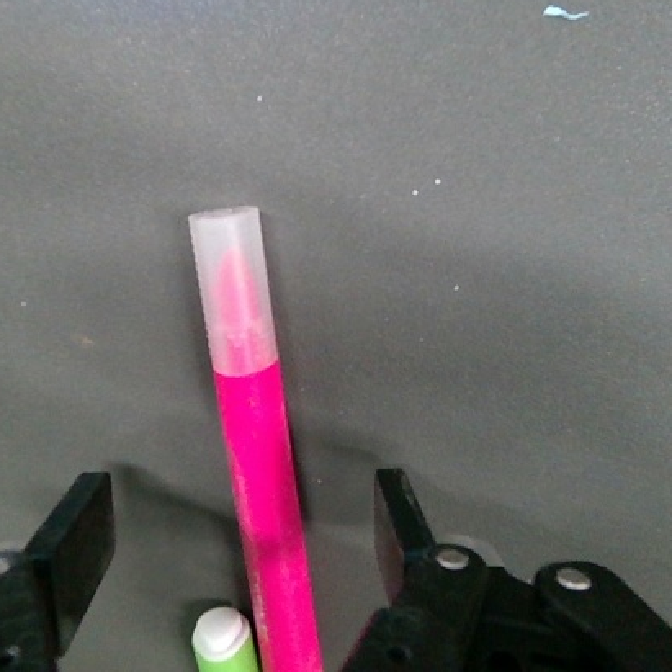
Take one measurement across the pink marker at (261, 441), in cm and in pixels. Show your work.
Actual size ≈ 1.5 cm
Edges: (227, 446), (290, 437)
Size in the image = √((290 - 227)² + (446 - 437)²) = 64 px
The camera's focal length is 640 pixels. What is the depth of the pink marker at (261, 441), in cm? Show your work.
Depth = focal length × actual size / size in the image = 640 × 1.5 / 64 = 15.0 cm
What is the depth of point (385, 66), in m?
0.132
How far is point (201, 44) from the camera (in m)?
0.133
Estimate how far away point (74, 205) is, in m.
0.145
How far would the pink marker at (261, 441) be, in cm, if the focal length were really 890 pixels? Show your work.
Depth = focal length × actual size / size in the image = 890 × 1.5 / 64 = 20.9 cm
